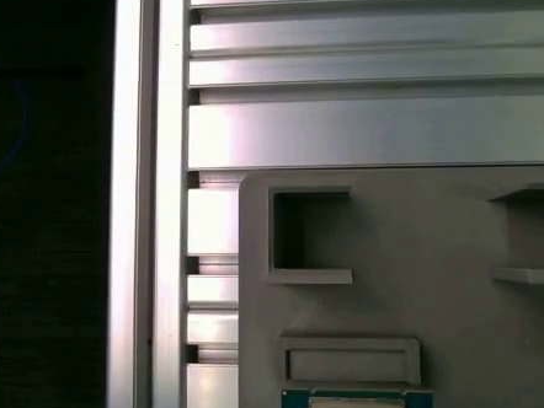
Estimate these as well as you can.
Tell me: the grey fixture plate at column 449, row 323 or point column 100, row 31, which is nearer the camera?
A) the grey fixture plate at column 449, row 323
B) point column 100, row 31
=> A
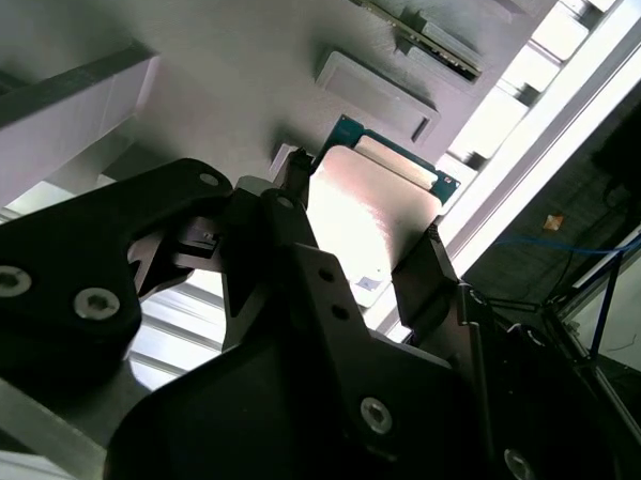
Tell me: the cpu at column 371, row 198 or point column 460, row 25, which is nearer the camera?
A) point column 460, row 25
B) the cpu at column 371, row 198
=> B
